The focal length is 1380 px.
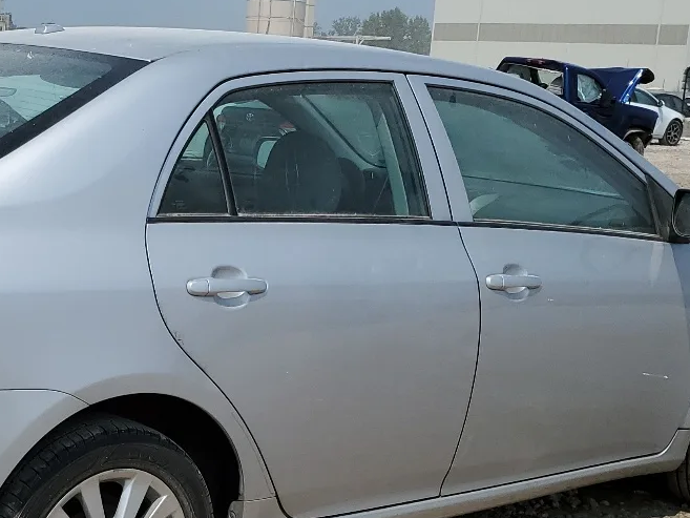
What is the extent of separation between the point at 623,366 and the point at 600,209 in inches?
20.8

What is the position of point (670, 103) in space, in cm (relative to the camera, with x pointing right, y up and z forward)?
(945, 450, 4291)

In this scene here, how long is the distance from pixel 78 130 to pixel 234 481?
1.02 meters

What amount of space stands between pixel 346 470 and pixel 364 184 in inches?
32.1

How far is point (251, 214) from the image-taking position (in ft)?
12.0

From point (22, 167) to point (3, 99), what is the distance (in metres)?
0.41

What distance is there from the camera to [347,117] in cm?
405

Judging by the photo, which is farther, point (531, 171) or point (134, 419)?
point (531, 171)

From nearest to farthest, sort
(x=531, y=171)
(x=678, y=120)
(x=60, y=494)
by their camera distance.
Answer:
(x=60, y=494), (x=531, y=171), (x=678, y=120)

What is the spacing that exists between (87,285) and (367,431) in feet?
3.40

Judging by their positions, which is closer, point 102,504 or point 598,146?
point 102,504

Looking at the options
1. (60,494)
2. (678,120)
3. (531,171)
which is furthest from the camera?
(678,120)

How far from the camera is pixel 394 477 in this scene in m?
4.04

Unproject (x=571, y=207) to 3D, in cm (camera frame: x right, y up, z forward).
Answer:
(73, 16, 468)

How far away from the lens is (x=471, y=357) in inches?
162

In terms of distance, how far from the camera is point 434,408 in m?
4.05

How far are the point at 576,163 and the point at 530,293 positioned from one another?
659 millimetres

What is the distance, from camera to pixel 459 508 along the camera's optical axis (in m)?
4.33

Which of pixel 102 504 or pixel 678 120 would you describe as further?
pixel 678 120

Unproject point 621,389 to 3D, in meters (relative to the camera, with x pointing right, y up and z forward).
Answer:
(0.91, -0.44, 4.76)

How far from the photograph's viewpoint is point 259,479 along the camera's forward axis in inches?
144

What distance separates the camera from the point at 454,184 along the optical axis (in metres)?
4.23

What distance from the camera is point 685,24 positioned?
7093 cm
